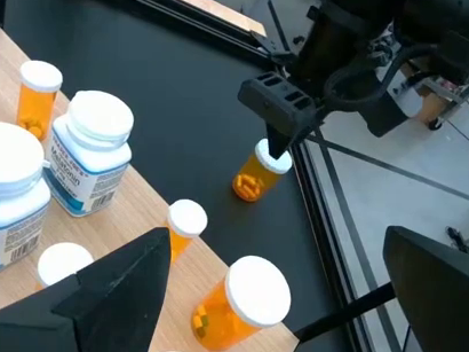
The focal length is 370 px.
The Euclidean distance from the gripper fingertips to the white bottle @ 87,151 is 17 centimetres.
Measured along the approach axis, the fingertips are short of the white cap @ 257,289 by 10 centimetres.
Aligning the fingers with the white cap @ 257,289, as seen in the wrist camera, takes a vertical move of 9 centimetres down.
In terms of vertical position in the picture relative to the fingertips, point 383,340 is further down.
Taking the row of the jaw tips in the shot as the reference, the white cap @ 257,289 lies below it.
